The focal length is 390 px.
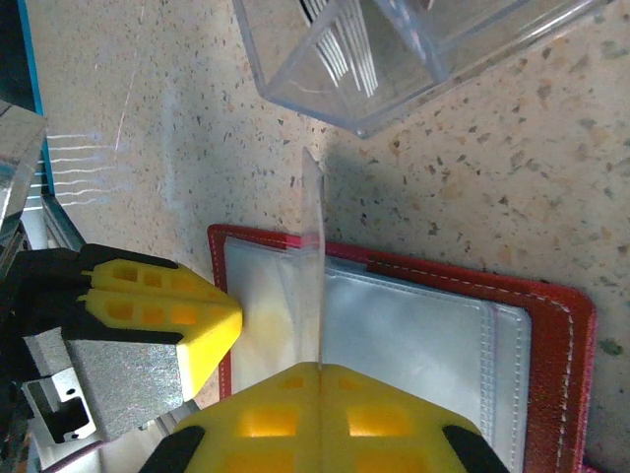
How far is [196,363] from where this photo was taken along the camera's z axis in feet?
0.489

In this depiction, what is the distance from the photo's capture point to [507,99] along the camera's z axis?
84 mm

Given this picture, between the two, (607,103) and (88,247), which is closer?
(607,103)

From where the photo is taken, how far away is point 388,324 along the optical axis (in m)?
0.109

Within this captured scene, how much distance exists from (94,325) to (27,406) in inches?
1.52

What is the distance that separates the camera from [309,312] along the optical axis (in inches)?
5.30

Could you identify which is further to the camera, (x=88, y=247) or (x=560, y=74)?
(x=88, y=247)

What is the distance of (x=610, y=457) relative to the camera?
0.273ft

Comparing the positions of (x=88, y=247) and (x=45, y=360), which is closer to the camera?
(x=45, y=360)

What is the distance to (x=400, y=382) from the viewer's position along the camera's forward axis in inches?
4.31

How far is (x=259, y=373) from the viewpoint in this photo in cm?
17.8

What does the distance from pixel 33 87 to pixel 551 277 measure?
59.0 cm

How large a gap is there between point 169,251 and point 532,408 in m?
0.215

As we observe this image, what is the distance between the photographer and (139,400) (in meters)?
0.145

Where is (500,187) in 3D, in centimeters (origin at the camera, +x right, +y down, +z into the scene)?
(4.3, -1.2, 8.9)

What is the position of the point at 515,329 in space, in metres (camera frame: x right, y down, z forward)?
(0.045, 0.020, 0.087)

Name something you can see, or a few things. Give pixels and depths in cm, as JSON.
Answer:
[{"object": "holder", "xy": [551, 325], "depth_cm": 8.3}, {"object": "card", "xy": [314, 256], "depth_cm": 13.0}]

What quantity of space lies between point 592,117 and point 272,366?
0.466 feet
